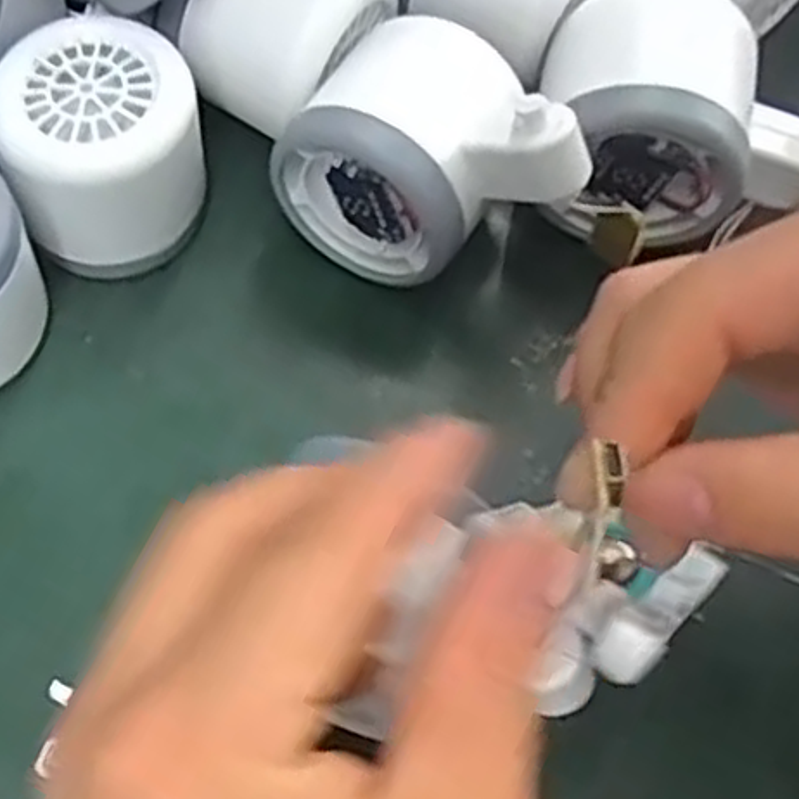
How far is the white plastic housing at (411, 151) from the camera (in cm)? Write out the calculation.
Endpoints: (510, 66), (338, 266)
True size: about 7.5 cm
Apparent size = sqrt((510 - 338)^2 + (266 - 66)^2) = 264 px
Focal length: about 1070 px
Depth = focal length * true size / apparent size = 1070 * 7.5 / 264 = 30.4 cm
